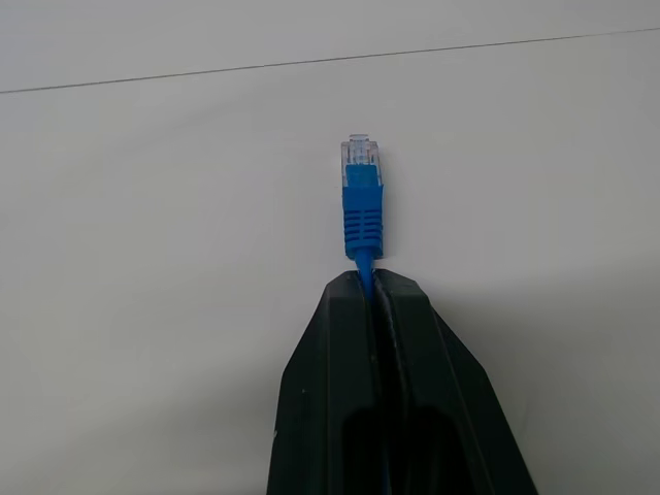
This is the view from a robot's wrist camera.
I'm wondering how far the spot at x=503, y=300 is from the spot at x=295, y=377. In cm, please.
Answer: Around 6.2 cm.
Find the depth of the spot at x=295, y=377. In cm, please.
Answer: 6.6 cm from the camera.
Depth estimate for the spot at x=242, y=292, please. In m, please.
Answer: Somewhere near 0.105 m.
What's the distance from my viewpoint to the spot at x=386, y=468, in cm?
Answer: Looks like 6.4 cm.
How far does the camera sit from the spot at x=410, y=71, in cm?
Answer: It's about 14.3 cm away.
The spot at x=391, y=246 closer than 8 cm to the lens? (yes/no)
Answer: no
